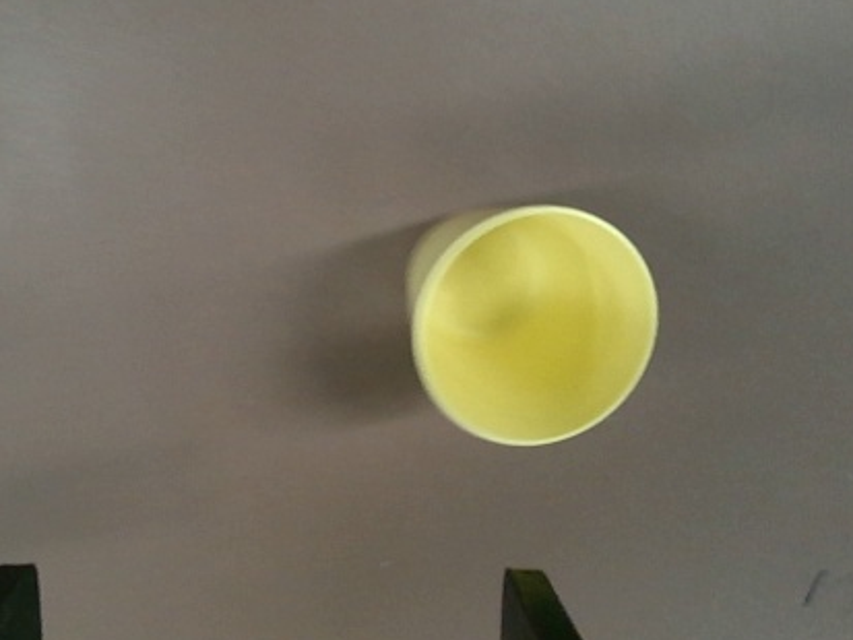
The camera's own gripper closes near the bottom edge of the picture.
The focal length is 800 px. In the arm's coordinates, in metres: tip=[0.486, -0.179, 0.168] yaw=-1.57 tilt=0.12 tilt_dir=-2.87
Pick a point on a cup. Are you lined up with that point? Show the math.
Cup: at (531, 300)
Going straight down, the gripper lands at: (281, 376)
Offset right in the image ~ 0.102 m
Offset up in the image ~ 0.032 m
Image right, in the arm's axes = (cos(yaw), sin(yaw)) = (cos(-1.57), sin(-1.57)) = (0.001, -1.000)
Image up, in the arm's axes = (-sin(yaw), cos(yaw)) = (1.000, 0.001)
Move = offset right * image right + offset up * image up = 0.102 * (0.001, -1.000) + 0.032 * (1.000, 0.001) = (0.032, -0.102) m
Goal = tip + move = (0.486, -0.179) + (0.032, -0.102) = (0.518, -0.281) m
Length of the move = sqrt(0.032**2 + (-0.102)**2) = 0.107 m
Lined up (within 0.02 m)? 0.107 >= 0.02, so no
